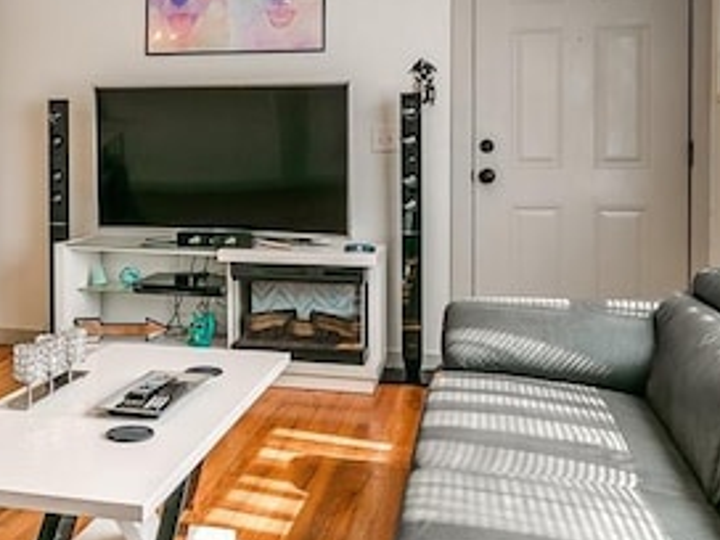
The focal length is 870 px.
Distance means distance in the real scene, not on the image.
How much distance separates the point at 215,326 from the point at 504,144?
1.71 meters

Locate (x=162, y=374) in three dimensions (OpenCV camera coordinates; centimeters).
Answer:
(-54, 28, 236)

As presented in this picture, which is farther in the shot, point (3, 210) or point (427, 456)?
point (3, 210)

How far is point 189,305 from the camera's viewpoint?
464cm

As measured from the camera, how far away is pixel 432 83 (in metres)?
4.30

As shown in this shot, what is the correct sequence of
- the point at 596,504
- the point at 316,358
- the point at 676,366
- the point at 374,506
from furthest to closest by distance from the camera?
the point at 316,358 → the point at 374,506 → the point at 676,366 → the point at 596,504

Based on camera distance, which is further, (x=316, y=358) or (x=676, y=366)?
(x=316, y=358)

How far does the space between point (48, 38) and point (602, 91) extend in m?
2.93

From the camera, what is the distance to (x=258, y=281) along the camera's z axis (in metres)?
4.37

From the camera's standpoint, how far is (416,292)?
4.23 meters

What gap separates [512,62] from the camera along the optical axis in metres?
4.29

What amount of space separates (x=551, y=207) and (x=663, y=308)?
1679 mm

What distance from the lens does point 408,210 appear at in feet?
13.7

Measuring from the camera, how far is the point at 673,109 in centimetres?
422

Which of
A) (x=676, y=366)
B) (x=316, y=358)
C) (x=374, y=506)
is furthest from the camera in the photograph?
(x=316, y=358)

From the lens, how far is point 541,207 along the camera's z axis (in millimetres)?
4363

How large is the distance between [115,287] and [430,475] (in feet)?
9.77

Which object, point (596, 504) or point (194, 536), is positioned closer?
point (596, 504)

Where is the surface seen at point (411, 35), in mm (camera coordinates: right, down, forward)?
(252, -1179, 4294)

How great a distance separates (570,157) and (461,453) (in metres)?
2.60

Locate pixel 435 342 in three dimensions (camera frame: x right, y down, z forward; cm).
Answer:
(36, 34, 450)

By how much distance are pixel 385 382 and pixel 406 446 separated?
97 centimetres

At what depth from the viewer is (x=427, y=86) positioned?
4.28 metres
